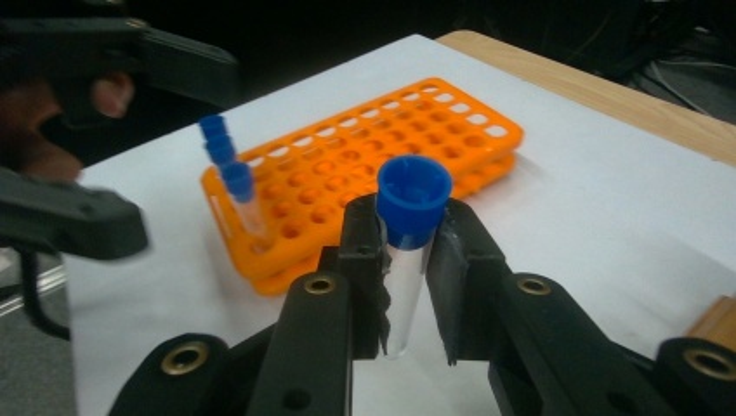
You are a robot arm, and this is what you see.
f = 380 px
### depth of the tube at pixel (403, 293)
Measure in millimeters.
95 mm

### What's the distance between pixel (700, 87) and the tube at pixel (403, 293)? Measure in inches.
76.4 in

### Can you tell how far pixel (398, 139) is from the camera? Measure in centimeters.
32.0 cm

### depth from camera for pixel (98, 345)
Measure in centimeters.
26.5 cm

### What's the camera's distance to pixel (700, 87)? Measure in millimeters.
1460 mm

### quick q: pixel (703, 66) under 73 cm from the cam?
no

